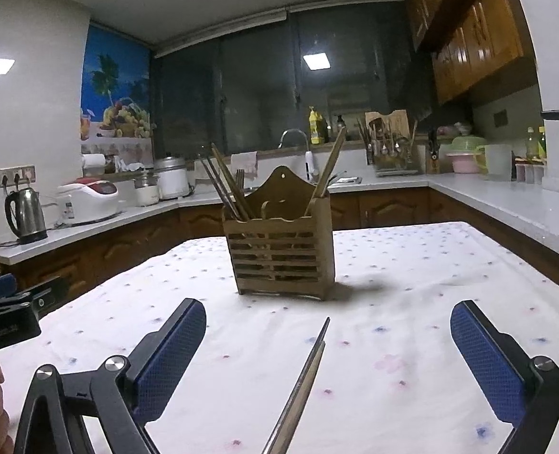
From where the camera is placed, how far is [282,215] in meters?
0.43

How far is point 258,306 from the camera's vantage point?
40.0 cm

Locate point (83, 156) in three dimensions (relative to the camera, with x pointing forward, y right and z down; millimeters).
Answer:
(1565, -1295, -424)

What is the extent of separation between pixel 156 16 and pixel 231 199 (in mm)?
2314

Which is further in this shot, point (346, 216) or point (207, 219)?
point (207, 219)

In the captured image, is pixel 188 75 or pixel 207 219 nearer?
pixel 207 219

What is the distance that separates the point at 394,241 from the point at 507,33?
0.89 m

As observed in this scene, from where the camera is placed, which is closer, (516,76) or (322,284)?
(322,284)

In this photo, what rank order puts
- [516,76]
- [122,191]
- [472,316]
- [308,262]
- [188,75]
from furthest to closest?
[188,75]
[122,191]
[516,76]
[308,262]
[472,316]

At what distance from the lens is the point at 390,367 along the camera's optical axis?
0.746 ft

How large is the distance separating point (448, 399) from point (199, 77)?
8.850 ft

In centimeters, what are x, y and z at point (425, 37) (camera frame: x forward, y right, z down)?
(136.9, 85.2, -117.7)

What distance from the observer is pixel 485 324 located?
7.6cm

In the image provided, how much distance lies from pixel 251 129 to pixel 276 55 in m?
0.65

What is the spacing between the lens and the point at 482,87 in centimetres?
108.4

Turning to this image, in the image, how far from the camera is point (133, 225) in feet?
4.48

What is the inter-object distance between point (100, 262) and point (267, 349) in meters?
1.16

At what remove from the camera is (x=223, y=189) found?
427 millimetres

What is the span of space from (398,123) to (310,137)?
64.6 cm

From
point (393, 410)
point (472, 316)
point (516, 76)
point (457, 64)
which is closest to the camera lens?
point (472, 316)

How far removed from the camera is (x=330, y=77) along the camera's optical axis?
198.2 centimetres

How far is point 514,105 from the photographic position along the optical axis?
1089 mm

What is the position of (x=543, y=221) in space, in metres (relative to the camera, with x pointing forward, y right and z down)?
(0.371, 0.468, -0.005)
